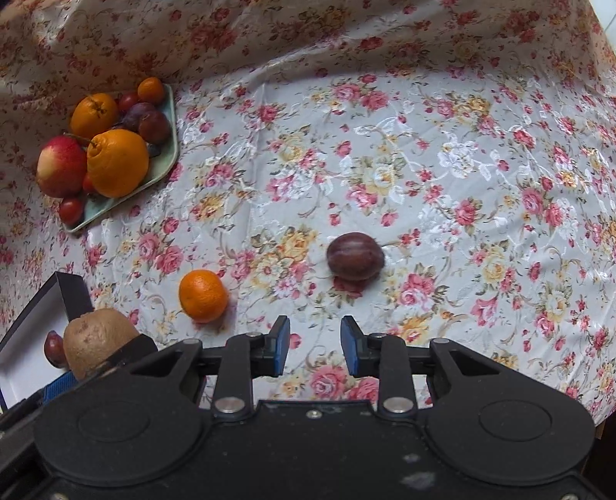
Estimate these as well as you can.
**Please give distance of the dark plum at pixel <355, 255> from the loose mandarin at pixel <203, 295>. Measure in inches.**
4.3

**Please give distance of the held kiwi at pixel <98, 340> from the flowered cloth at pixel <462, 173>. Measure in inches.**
12.1

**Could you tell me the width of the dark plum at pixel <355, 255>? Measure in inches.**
1.6

